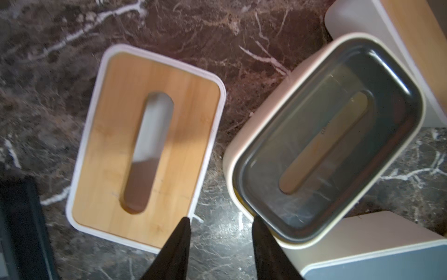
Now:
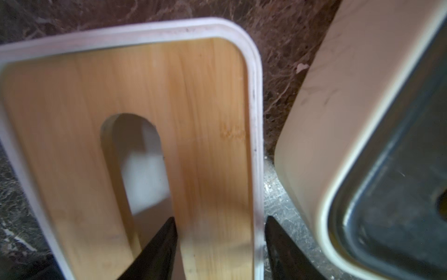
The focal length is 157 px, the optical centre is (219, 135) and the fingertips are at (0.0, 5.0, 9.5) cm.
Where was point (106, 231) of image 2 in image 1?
[119, 148]
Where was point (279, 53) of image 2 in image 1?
[243, 102]
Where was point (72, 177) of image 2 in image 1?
[119, 110]
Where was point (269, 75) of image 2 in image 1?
[235, 111]
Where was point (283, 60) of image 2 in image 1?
[244, 106]
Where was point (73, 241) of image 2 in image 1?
[95, 146]
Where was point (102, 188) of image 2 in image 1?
[131, 122]
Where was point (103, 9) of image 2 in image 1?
[164, 44]
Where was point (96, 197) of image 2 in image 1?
[125, 126]
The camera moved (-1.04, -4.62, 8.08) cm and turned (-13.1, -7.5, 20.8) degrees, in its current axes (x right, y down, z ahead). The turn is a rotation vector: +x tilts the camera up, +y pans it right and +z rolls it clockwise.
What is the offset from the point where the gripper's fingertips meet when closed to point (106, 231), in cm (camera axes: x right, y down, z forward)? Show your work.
Match in image 1: (119, 148)
Lens distortion: small
With the camera's turn undone = (119, 148) rotated by (13.1, 7.5, -20.8) degrees = (151, 141)
Disparity in y = 141 - 231 = -90 px
Pixels from centre = 141 - 135 = 6 px
Depth = (focal length * move down - pixels from centre * move ahead) / disparity = (157 * (-4.62) - 6 * 8.08) / (-90) = (-725.34 - 48.48) / (-90) = -773.82 / (-90) = 8.6 cm
Right of the camera ≈ -6.2 cm
Down from the camera ≈ 4.9 cm
Offset = (right, down, depth) - fingertips = (-6.2, 4.9, 8.6) - (0.0, 5.0, 9.5) = (-6.2, -0.1, -0.9) cm
Would closing now pinch that exact spot? no
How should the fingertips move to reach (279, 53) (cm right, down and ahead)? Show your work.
Match in image 1: (243, 102)
Lens distortion: small
With the camera's turn undone = (243, 102) rotated by (13.1, 7.5, -20.8) degrees = (245, 50)
Disparity in x = 245 - 279 = -34 px
Pixels from centre = 245 - 219 = 26 px
Depth = (focal length * move right - pixels from centre * move ahead) / disparity = (157 * (-1.04) - 26 * 8.08) / (-34) = (-163.28 - 210.08) / (-34) = -373.36 / (-34) = 11.0 cm
Right of the camera ≈ 4.2 cm
Down from the camera ≈ -5.4 cm
Offset = (right, down, depth) - fingertips = (4.2, -5.4, 11.0) - (0.0, 5.0, 9.5) = (4.2, -10.4, 1.5) cm
Would closing now pinch that exact spot? no
